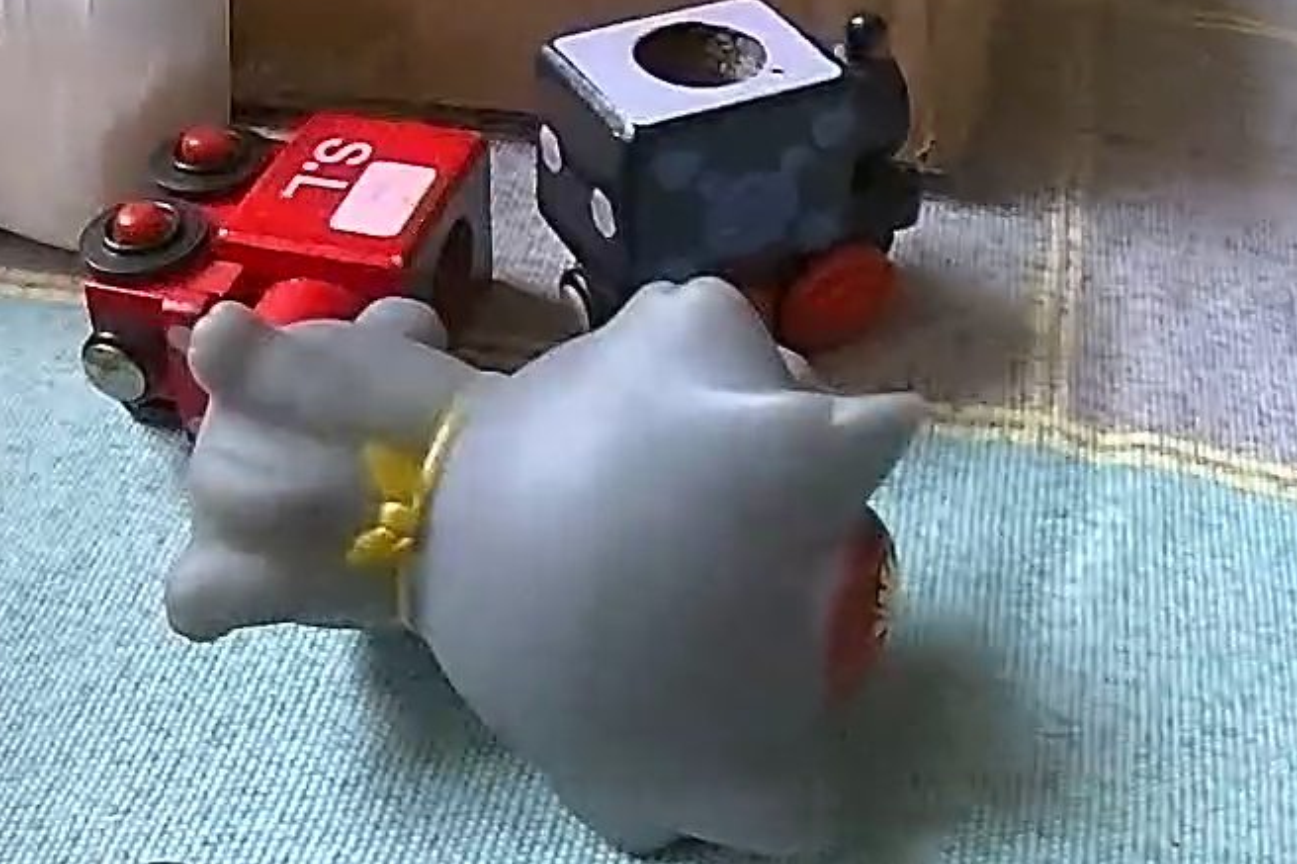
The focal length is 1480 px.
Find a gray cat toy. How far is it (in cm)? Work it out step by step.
Location: (633, 542)
Opposite edges: (189, 488), (890, 600)
Apparent size = √((890 − 189)² + (600 − 488)²) = 710 px
Actual size ≈ 7.2 cm
Distance from the camera = focal length × actual size ÷ apparent size = 1480 × 7.2 ÷ 710 = 15.0 cm
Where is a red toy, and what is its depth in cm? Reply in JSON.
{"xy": [348, 212], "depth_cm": 19.8}
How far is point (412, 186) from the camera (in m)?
0.202
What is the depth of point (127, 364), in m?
0.196
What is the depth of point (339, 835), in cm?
16.1
